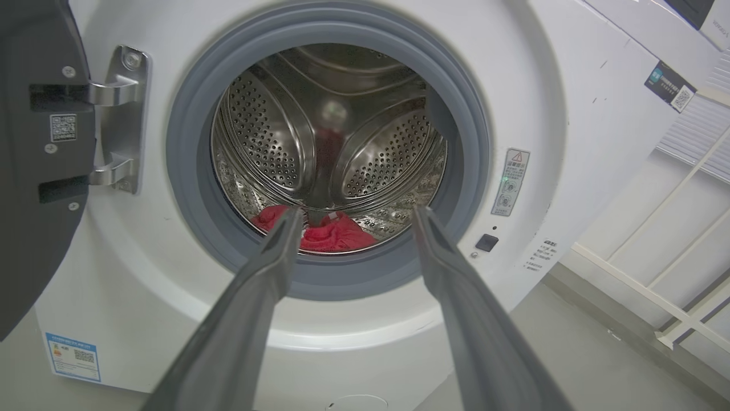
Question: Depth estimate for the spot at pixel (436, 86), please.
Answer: Looks like 258 millimetres.

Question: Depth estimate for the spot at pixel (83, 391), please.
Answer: Looks like 432 millimetres.

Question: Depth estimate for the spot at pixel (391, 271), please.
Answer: Looks like 378 millimetres.

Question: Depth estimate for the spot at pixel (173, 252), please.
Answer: Looks like 334 millimetres.

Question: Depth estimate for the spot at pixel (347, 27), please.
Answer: Looks like 233 millimetres.

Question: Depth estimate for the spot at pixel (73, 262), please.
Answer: Looks like 307 millimetres.

